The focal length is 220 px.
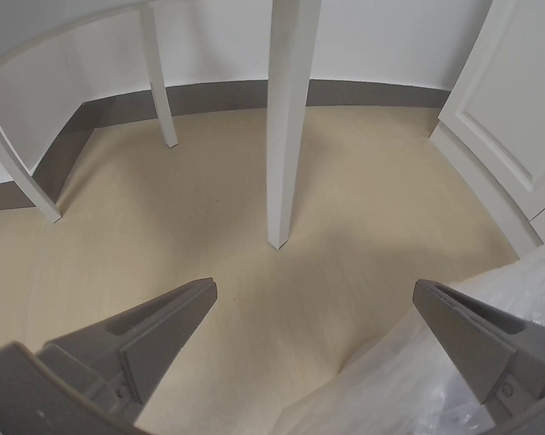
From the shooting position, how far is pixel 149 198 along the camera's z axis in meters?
0.43

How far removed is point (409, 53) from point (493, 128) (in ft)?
1.24

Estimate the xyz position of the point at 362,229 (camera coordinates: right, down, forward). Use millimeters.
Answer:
(170, 27, 398)

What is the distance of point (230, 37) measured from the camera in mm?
424

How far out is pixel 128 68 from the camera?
439mm

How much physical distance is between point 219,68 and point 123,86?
0.906 feet

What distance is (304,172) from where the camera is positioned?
0.48m

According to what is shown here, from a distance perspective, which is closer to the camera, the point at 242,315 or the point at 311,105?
the point at 242,315

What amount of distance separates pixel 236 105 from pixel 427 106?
76.9 centimetres

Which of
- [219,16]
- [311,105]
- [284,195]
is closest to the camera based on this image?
[284,195]

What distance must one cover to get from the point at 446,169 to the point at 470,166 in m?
0.07

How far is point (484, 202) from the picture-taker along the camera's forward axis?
0.41m

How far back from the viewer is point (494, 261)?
13.38 inches

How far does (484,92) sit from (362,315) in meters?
0.58

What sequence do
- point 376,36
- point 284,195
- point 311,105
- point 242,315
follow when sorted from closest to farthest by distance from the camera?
point 284,195 < point 242,315 < point 376,36 < point 311,105

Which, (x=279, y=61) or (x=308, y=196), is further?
(x=308, y=196)

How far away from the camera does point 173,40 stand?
0.41 meters

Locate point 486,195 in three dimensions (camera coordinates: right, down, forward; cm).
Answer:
(55.7, -3.2, 40.4)

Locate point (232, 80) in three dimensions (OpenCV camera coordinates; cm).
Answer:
(-12.2, -36.6, 52.3)

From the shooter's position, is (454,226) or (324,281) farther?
(454,226)

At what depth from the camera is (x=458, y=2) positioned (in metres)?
0.30

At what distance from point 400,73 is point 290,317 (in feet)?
2.56

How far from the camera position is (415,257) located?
36.3cm
